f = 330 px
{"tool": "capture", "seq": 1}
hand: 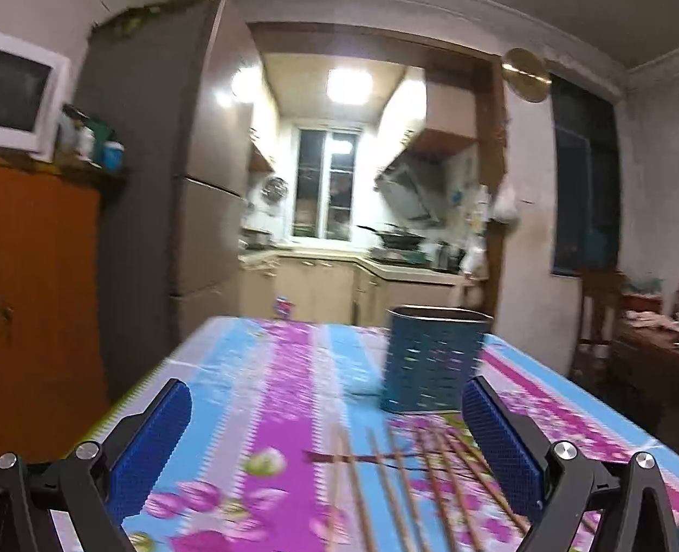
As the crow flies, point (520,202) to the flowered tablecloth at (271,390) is 165.0cm.
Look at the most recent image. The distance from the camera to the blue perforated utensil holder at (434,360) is 42.3cm.
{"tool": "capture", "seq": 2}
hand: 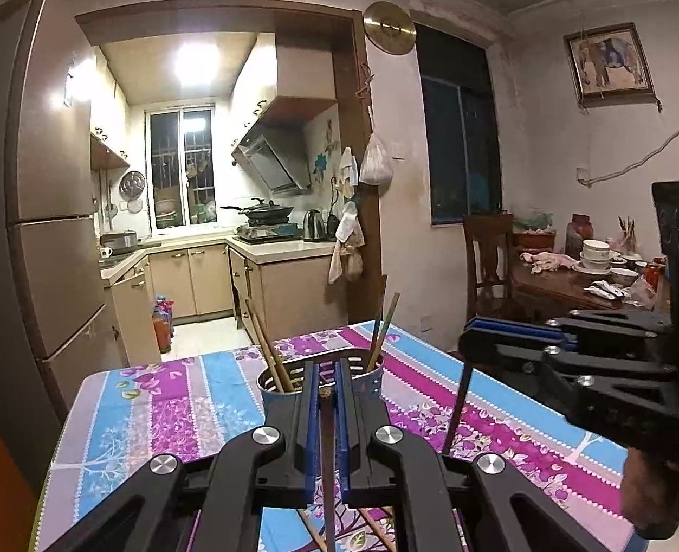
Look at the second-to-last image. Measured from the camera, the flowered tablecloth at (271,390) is 46.9cm away.
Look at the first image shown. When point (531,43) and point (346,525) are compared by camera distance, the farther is point (531,43).
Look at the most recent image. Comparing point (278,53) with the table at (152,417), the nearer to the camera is the table at (152,417).
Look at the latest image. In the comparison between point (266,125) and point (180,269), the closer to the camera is point (266,125).
